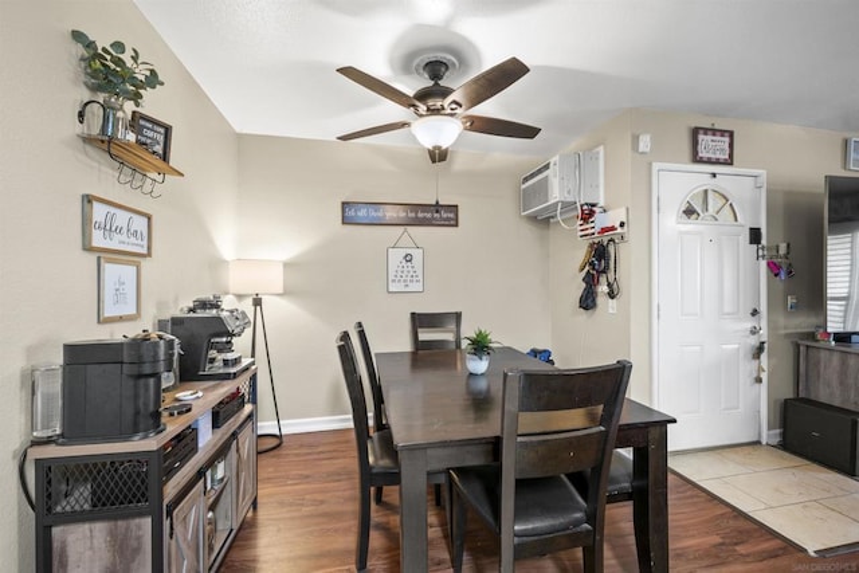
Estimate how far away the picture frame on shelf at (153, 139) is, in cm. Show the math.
Edges: (132, 111), (168, 162)
Physical size: about 27.9 cm
Apparent size = sqrt((168 - 132)^2 + (162 - 111)^2) = 62 px
Focal length: about 370 px
Distance from the camera = focal length * physical size / apparent size = 370 * 27.9 / 62 = 166.5 cm
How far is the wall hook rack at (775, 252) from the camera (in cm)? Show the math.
Edges: (756, 253), (790, 251)
Physical size: about 27.6 cm
Apparent size = sqrt((790 - 756)^2 + (253 - 251)^2) = 34 px
Distance from the camera = focal length * physical size / apparent size = 370 * 27.6 / 34 = 300.4 cm
